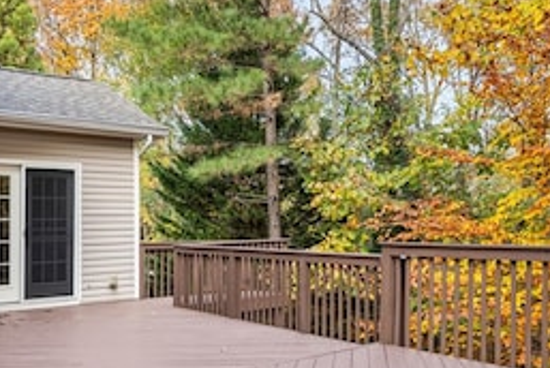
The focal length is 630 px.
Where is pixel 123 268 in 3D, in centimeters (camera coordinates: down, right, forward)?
(117, -209, 865)

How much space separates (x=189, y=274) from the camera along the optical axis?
7.78 metres

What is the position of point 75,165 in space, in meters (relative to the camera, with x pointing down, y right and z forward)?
(-0.23, -2.60, 8.25)

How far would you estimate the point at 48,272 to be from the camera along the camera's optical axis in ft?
26.2

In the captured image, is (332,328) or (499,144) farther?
(499,144)

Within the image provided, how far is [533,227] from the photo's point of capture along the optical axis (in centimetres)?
771

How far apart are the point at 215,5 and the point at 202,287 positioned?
520 cm

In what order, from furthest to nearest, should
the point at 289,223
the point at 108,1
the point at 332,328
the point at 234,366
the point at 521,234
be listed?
the point at 108,1, the point at 289,223, the point at 521,234, the point at 332,328, the point at 234,366

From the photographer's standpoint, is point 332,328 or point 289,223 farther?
point 289,223

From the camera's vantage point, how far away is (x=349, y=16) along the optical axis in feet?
41.7

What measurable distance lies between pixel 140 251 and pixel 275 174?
2.88 meters

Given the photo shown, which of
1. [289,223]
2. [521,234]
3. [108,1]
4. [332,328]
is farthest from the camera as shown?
[108,1]

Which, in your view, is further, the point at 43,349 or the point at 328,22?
the point at 328,22

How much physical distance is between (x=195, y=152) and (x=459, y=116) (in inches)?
174

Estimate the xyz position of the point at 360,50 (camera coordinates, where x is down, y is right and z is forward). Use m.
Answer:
(-2.42, 1.56, 11.58)

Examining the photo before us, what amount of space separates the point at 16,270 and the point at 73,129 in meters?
1.89

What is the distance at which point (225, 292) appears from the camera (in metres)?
7.26

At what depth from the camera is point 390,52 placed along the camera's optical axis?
11051 millimetres

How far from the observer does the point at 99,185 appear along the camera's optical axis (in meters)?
8.49

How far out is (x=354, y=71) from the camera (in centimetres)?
1172

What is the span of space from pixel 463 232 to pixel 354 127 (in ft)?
11.9

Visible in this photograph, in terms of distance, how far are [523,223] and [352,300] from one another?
11.1 feet

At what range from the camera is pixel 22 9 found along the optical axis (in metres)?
15.6
